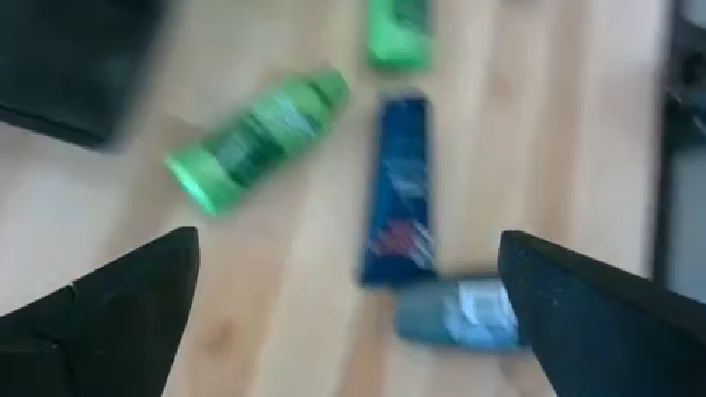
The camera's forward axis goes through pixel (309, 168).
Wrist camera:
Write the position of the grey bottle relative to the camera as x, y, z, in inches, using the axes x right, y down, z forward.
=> (3.2, 3.0, 9.5)
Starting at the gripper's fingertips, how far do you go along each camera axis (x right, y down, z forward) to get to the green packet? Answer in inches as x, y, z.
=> (-1.4, -1.2, 4.7)
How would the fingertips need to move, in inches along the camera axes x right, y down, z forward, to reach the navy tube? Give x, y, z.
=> (1.5, -0.2, 5.7)
